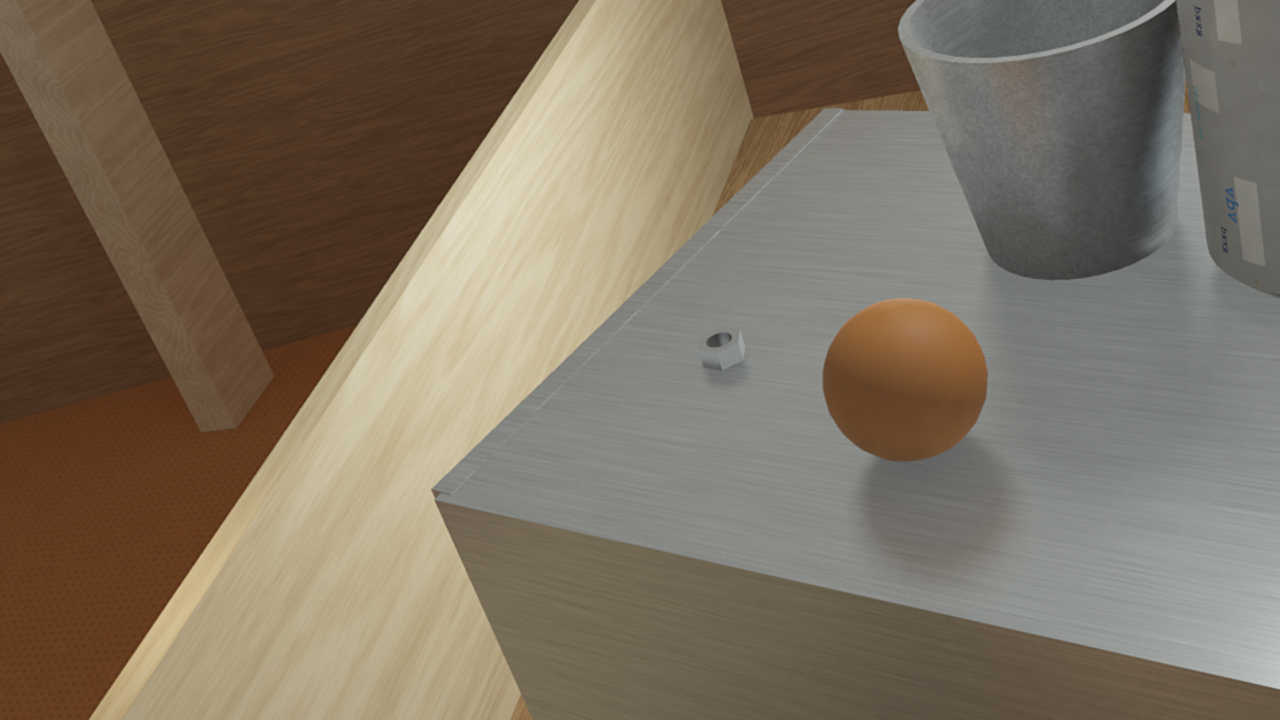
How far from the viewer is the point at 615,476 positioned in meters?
0.461

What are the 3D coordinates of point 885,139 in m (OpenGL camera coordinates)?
(0.091, 0.082, -0.594)

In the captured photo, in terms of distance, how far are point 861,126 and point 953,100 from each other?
0.515 feet

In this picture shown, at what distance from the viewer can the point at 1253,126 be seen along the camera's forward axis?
40.8 cm

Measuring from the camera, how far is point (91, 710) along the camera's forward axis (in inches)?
103.00

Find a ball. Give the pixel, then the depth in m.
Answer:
(905, 380), 0.399 m

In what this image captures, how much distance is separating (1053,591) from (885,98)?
1.578 meters

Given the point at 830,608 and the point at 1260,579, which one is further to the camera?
the point at 830,608

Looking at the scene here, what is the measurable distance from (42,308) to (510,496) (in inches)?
128.81

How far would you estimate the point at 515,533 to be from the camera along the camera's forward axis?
1.517ft

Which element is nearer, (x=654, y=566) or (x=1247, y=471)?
(x=1247, y=471)

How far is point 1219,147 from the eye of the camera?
16.62 inches

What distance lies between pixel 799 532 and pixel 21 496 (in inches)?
125.57

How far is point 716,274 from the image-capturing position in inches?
21.43

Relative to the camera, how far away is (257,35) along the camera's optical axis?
125.30 inches

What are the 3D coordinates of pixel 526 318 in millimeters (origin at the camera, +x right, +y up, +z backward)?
(-90, 33, -1277)

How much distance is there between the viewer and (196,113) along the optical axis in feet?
10.706

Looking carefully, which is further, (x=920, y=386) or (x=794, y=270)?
(x=794, y=270)
